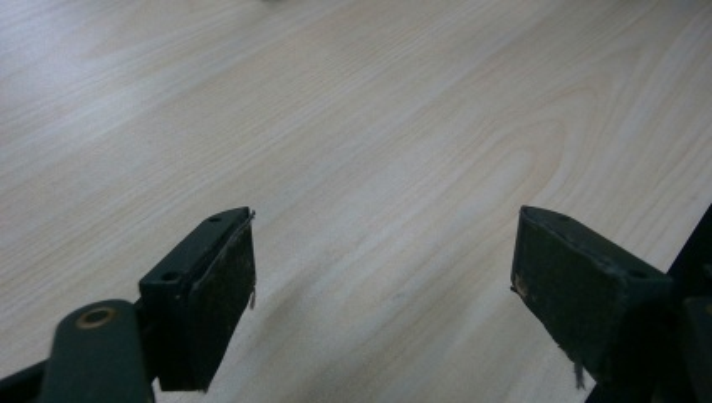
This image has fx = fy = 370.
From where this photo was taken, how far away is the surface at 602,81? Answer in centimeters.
Estimated at 17.7 cm.

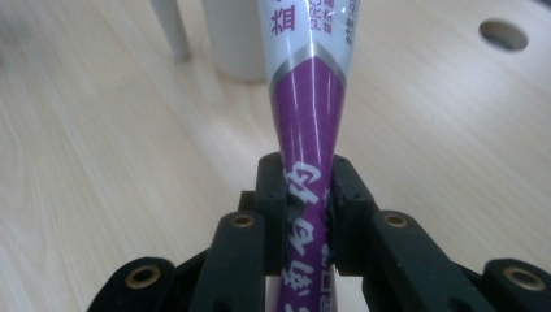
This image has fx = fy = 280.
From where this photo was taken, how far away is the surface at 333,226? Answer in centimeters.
Estimated at 8.2 cm.

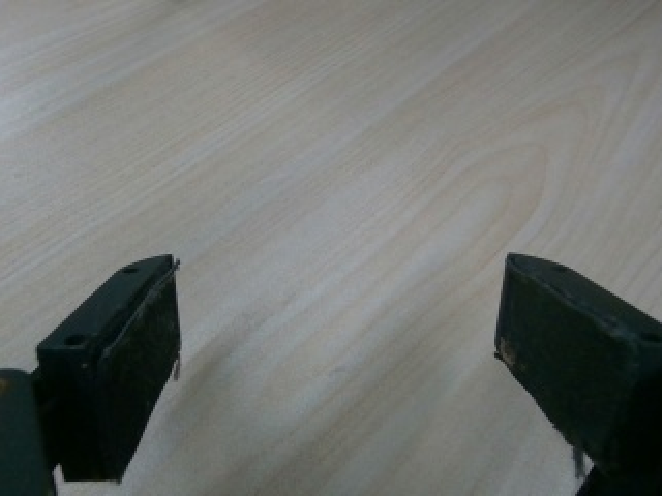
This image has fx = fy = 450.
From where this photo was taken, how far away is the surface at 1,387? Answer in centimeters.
Estimated at 5.8 cm.

